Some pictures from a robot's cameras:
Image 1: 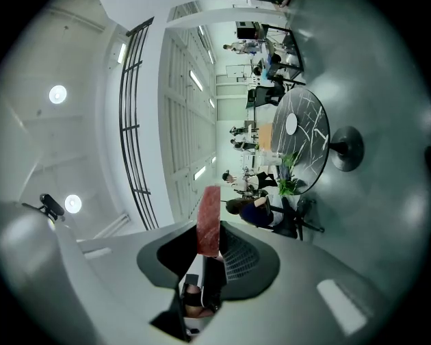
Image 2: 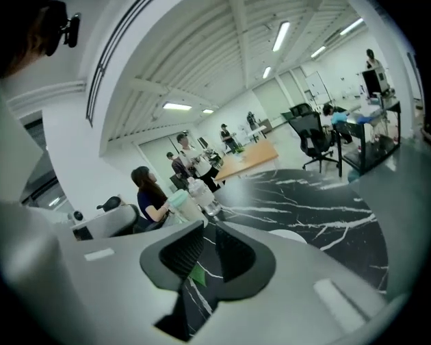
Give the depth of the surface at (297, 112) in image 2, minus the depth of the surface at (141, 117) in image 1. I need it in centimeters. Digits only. -40
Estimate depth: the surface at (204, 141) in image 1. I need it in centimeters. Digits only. 517
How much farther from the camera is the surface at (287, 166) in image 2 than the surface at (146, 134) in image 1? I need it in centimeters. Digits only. 50
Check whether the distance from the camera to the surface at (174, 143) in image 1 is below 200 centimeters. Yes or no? No.
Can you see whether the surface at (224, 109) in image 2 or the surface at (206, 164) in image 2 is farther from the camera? surface at (224, 109) in image 2
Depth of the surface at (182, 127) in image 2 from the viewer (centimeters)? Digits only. 526
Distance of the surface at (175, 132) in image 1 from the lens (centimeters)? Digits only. 258
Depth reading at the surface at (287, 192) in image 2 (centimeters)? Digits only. 34
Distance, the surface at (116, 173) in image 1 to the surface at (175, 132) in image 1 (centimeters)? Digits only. 242
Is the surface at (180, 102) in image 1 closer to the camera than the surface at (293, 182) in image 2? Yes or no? No.
